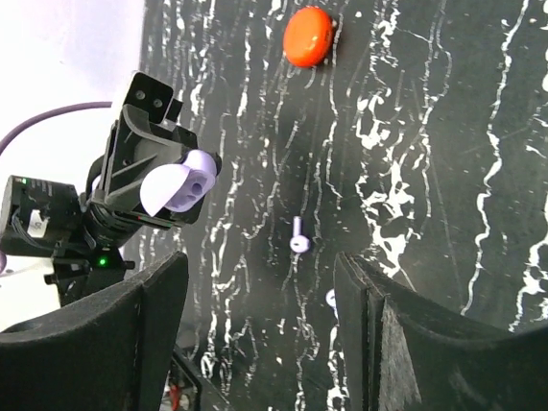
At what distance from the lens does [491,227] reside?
0.216 metres

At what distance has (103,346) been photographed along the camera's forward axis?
7.4cm

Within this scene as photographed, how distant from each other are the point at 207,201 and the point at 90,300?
15.69 inches

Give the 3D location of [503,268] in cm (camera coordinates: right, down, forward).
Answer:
(13.1, 3.6, 21.1)

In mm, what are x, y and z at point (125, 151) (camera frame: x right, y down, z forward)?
(-123, -45, 315)

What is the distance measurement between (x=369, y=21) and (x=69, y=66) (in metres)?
0.585

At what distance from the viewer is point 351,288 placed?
11.6 cm

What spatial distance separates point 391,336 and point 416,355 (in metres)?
0.014

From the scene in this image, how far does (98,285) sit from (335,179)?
0.838ft

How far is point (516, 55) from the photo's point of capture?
0.210 meters

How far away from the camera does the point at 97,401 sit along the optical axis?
2.80 inches

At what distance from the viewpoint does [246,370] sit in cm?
40.9

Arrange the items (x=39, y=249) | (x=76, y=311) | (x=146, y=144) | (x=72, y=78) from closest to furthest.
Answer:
(x=76, y=311)
(x=146, y=144)
(x=39, y=249)
(x=72, y=78)

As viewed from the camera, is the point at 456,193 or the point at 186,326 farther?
the point at 186,326

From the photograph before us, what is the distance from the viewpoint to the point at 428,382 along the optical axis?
0.202 feet

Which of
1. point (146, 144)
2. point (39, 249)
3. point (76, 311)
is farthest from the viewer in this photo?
point (39, 249)

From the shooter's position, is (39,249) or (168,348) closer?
(168,348)

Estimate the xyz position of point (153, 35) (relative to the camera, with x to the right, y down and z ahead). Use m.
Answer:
(-0.212, -0.299, 0.671)

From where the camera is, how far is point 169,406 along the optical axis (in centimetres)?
56.1

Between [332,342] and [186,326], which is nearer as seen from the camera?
[332,342]

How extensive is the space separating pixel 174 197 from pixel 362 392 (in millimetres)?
192

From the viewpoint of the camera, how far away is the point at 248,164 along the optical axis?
1.375 ft

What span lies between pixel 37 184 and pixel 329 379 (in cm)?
30.3
